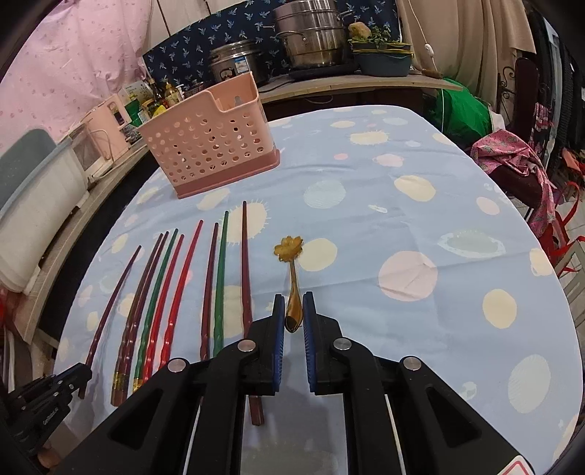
* **the spot at (320, 300) ↔ the tabletop cloth at (420, 227) distance (inches):** 4.5
* **the tabletop cloth at (420, 227) observed depth (inches):** 7.3
* **closer to viewer the spot at (113, 331) vs the spot at (110, 285):** spot at (113, 331)
